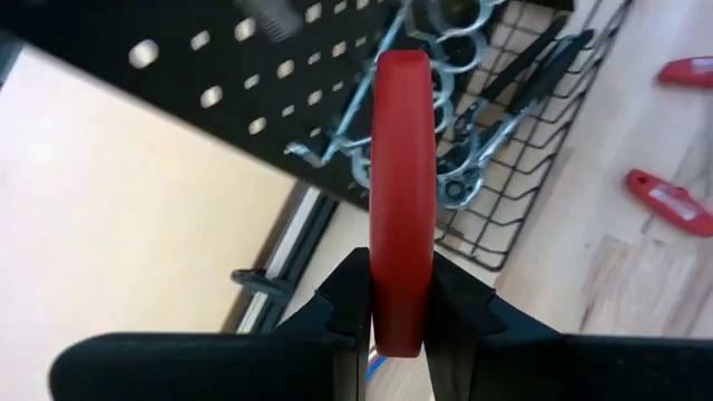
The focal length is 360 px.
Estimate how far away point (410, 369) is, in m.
0.358
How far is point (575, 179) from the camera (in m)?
0.337
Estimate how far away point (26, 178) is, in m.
0.643
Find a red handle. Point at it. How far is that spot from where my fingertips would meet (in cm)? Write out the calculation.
Where the fingertips would meet: pixel (393, 266), depth ≈ 11.0 cm
Red handle: pixel (402, 201), depth ≈ 8.1 cm
Forward = object depth - fingertip depth = 8.1 - 11.0 = -2.9 cm
Right of the fingertips ≈ -0.1 cm
Down from the fingertips ≈ -2.0 cm
Total distance = sqrt(forward^2 + right^2 + down^2) = sqrt((-2.9)^2 + (-0.1)^2 + (-2.0)^2) = 3.5 cm
